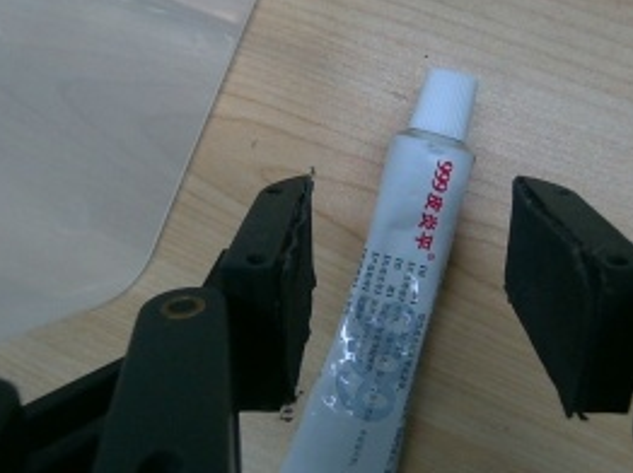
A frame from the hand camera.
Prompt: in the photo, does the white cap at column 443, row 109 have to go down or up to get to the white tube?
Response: down

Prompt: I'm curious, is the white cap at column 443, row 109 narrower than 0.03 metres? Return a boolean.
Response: true

